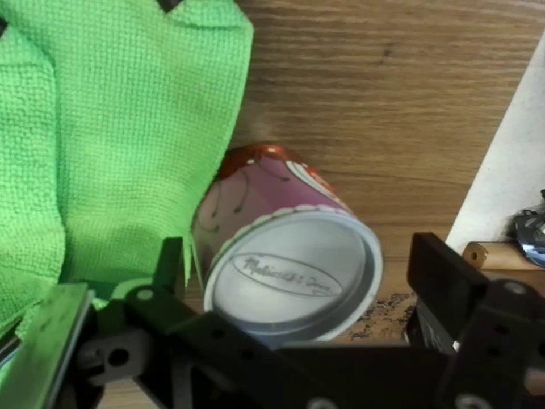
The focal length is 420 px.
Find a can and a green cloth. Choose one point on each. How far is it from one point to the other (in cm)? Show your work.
Can: pixel (289, 254), depth ≈ 16.0 cm
Green cloth: pixel (45, 152), depth ≈ 15.6 cm
Difference across the image ≈ 10.0 cm
Depth difference = 16.0 - 15.6 = 0.4 cm
Distance = sqrt(difference across the image^2 + depth difference^2) = sqrt(10.0^2 + 0.4^2) = 10.0 cm
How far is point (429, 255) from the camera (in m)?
0.145
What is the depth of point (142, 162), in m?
0.171
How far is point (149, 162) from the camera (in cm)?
17.2
